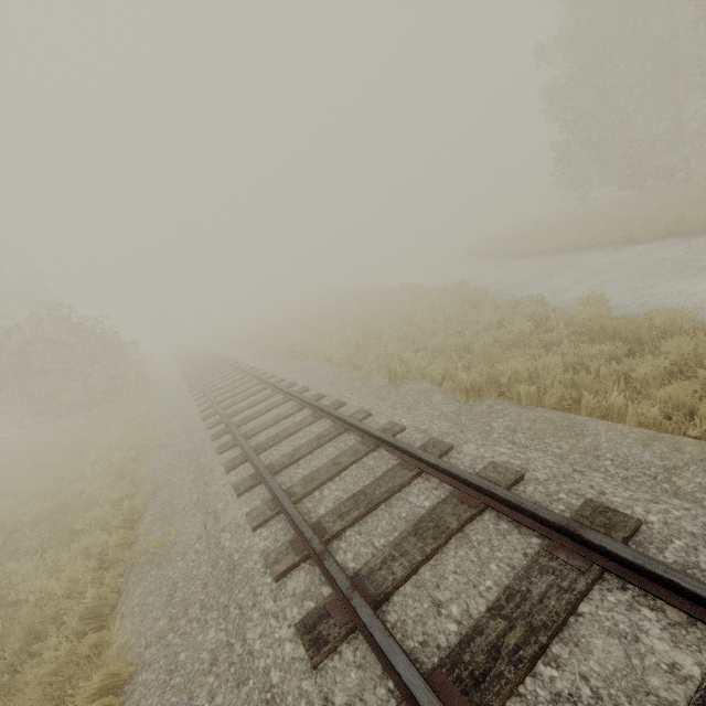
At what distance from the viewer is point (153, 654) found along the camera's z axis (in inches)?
132

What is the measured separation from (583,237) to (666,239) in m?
4.35

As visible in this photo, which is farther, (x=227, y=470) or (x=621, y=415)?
(x=227, y=470)

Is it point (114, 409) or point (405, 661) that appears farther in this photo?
point (114, 409)

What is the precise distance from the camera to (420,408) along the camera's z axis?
241 inches

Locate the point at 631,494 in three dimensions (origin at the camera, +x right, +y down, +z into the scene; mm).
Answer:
(2376, 1209, 3012)

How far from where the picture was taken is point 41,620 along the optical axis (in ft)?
15.0

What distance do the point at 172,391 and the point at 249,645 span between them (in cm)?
1568

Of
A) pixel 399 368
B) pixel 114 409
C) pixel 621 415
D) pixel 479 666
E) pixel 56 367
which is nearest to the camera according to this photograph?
pixel 479 666

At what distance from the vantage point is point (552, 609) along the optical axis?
7.64 feet

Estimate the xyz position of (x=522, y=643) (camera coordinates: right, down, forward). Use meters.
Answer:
(1.06, 1.82, 2.21)

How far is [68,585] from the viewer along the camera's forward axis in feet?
16.8

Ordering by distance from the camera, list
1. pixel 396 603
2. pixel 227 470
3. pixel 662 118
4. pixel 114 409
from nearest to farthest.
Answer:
pixel 396 603
pixel 227 470
pixel 114 409
pixel 662 118

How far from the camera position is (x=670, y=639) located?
6.66 ft

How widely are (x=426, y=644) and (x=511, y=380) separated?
469 centimetres

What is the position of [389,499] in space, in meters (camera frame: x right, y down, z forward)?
(0.42, 1.65, 3.99)

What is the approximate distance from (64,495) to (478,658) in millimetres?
9902

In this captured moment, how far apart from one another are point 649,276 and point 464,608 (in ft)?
38.6

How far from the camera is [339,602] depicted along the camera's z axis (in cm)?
292

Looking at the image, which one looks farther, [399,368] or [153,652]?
[399,368]

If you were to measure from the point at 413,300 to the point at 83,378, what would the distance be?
1585cm

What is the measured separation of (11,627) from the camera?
185 inches

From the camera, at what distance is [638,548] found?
2.55 metres
